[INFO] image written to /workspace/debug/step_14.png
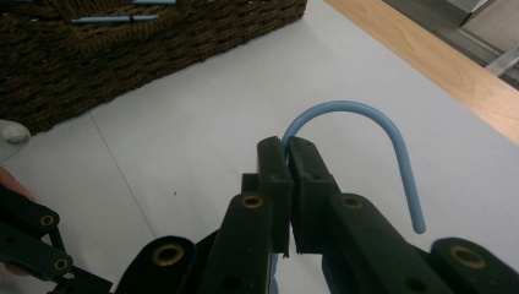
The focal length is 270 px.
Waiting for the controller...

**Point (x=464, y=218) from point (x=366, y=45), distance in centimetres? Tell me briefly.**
The distance is about 19.7 cm.

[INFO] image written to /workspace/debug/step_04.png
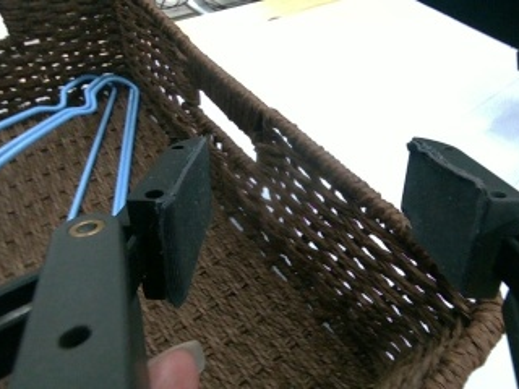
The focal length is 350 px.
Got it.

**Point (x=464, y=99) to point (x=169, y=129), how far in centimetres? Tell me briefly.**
35.7 cm

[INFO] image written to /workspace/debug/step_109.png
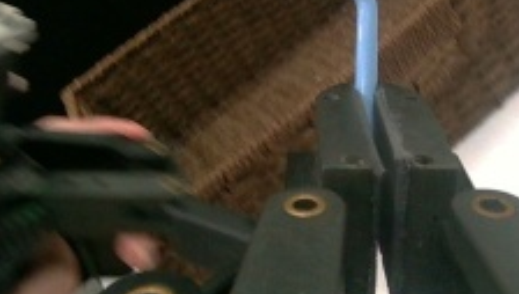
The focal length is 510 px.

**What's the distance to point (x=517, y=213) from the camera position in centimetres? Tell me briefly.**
6.6 cm from the camera.

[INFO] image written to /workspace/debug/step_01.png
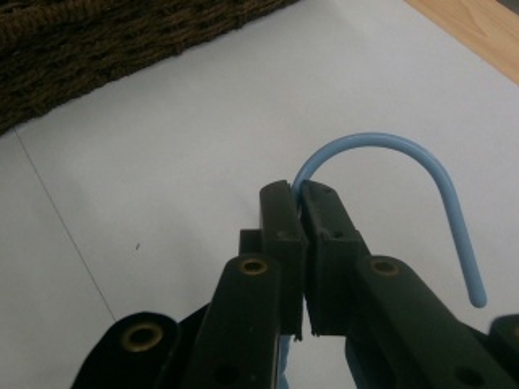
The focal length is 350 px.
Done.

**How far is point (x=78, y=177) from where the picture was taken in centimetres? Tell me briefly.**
Estimated at 20.8 cm.

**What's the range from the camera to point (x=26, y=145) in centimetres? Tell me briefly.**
It's about 21.6 cm away.

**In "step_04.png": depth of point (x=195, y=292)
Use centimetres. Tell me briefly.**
Point (x=195, y=292) sits about 24.5 cm away.

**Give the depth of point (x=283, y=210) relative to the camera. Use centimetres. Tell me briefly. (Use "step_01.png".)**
Point (x=283, y=210) sits about 8.8 cm away.

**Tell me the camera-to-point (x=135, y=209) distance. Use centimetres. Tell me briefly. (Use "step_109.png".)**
About 16.3 cm from the camera.

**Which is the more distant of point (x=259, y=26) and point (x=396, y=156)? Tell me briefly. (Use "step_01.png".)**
Point (x=259, y=26) is further away.

